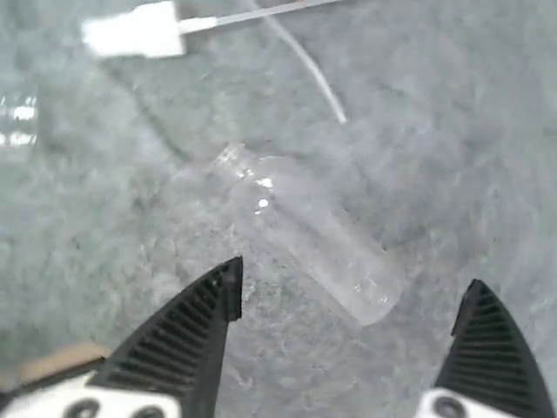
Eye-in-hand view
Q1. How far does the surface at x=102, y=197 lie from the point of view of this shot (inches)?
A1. 8.2 inches.

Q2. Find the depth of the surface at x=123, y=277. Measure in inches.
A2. 8.6 inches.

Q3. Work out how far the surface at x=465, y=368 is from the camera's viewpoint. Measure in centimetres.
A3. 8.5 centimetres.

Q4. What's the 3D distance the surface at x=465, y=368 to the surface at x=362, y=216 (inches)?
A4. 5.9 inches.

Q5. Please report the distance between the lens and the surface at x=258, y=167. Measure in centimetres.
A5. 21.7 centimetres.

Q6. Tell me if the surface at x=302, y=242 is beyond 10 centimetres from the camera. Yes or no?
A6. Yes.

